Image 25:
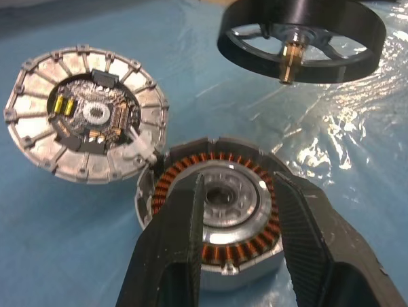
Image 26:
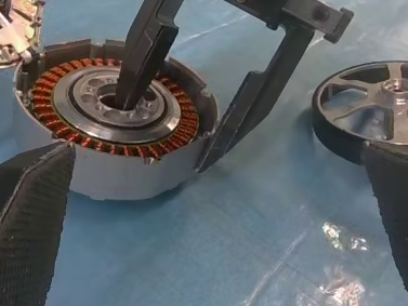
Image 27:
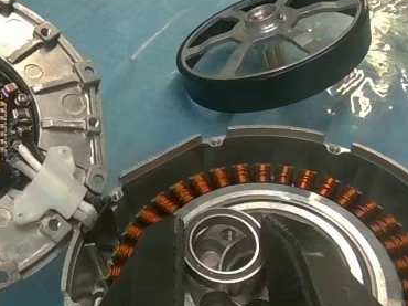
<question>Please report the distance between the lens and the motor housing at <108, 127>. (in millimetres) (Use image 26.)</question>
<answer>178 mm.</answer>
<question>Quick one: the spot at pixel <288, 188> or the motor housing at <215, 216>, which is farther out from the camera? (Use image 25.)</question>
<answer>The motor housing at <215, 216>.</answer>
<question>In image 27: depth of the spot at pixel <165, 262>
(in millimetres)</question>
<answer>78 mm.</answer>
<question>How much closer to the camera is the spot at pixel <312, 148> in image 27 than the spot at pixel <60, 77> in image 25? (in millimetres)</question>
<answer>37 mm.</answer>
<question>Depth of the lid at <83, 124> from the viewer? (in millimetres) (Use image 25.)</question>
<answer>162 mm.</answer>
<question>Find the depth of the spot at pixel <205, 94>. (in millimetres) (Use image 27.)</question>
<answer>184 mm.</answer>
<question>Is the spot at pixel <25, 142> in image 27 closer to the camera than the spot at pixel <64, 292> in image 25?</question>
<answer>Yes.</answer>
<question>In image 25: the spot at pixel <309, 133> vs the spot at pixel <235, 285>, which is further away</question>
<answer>The spot at pixel <309, 133>.</answer>
